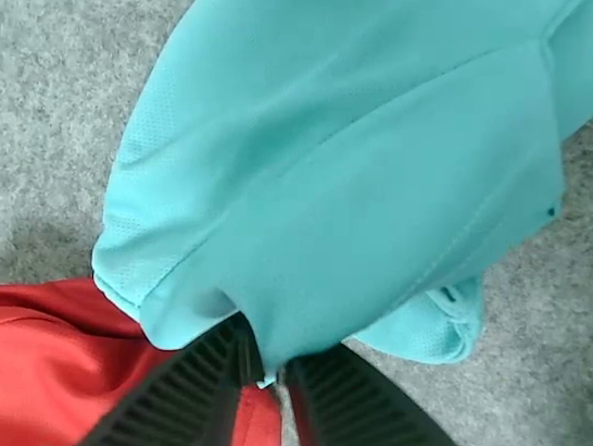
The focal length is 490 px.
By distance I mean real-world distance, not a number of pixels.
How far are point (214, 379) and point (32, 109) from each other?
0.164 meters

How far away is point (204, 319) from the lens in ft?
0.453

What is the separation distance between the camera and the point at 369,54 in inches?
6.00

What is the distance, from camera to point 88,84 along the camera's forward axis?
20.2cm

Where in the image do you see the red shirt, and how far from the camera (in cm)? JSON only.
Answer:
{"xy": [37, 388], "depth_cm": 17.7}

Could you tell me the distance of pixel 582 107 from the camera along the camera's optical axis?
0.156 meters

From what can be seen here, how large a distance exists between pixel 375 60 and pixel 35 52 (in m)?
0.143

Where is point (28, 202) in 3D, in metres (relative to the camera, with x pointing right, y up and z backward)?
(-0.118, 0.009, -0.218)

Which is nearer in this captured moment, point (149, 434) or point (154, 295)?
point (149, 434)

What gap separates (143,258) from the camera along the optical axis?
0.509ft

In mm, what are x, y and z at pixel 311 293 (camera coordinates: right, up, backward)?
(4, -18, -127)

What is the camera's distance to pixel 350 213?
13.0 centimetres

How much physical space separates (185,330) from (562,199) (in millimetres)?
135

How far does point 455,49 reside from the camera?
0.486ft

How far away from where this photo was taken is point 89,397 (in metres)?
0.167

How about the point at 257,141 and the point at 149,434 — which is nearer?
the point at 149,434

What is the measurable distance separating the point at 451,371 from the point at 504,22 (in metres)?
0.126

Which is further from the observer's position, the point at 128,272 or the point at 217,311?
the point at 128,272
